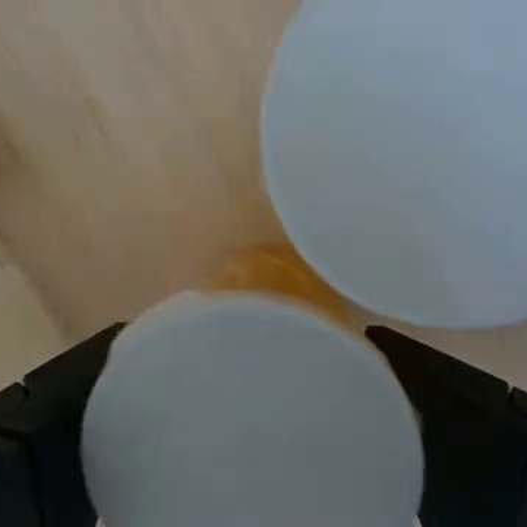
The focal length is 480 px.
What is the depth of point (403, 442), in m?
0.063
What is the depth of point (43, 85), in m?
0.127
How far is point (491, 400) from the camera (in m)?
0.069
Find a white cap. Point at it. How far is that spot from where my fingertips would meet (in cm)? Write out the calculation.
Where the fingertips would meet: pixel (259, 351), depth ≈ 11.0 cm
White cap: pixel (249, 425), depth ≈ 6.5 cm
Ahead = object depth - fingertip depth = 6.5 - 11.0 = -4.5 cm
Right of the fingertips ≈ -0.5 cm
Down from the fingertips ≈ 0.2 cm
Distance = √(ahead² + right² + down²) = √((-4.5)² + (-0.5)² + 0.2²) = 4.5 cm
